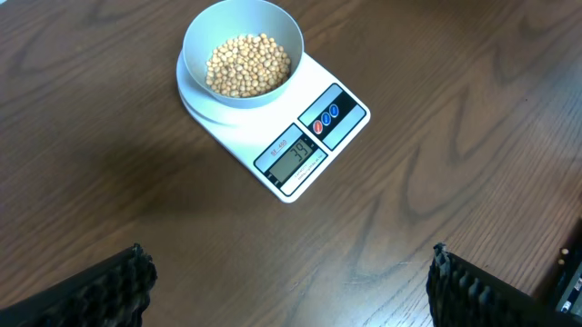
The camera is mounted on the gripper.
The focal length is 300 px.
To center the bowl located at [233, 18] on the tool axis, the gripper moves 0.065 meters to the left and 0.073 meters up.
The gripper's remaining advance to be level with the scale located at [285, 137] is 0.243 meters.
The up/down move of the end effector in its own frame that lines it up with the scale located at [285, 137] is 0.049 meters down.
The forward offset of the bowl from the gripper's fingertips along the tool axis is 0.289 meters.
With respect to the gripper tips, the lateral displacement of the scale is 0.008 meters to the left.
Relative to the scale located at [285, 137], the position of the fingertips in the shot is lower.
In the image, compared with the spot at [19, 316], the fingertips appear higher.
